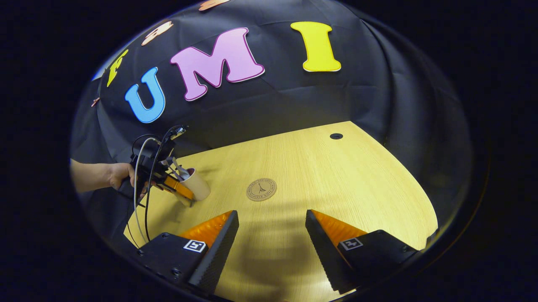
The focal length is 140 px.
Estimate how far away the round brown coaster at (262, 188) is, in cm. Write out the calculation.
True span ~ 8.3 cm
Edge pixels: (246, 193), (276, 185)
Span in pixels = sqrt((276 - 246)**2 + (193 - 185)**2) = 31 px
Distance from the camera = focal length * true span / span in pixels = 140 * 8.3 / 31 = 37.5 cm
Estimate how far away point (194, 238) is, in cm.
7.8
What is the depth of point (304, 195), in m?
0.29
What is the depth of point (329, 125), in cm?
56.4
